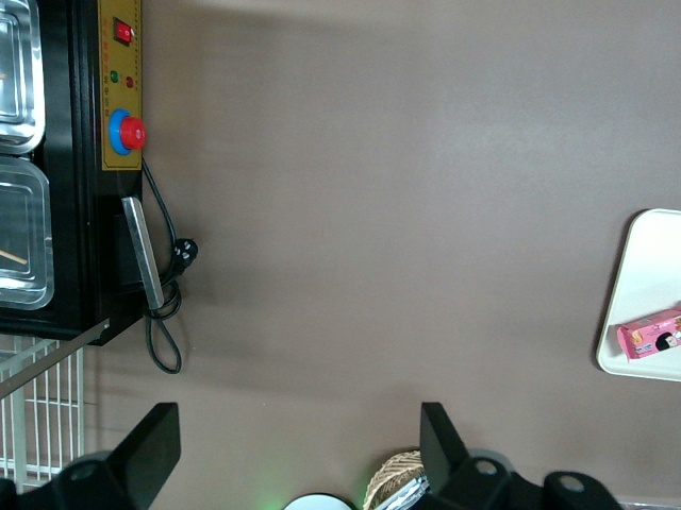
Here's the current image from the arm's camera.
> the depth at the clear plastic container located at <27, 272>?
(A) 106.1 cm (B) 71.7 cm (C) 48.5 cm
C
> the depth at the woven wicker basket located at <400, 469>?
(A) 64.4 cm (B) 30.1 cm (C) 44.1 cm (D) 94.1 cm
A
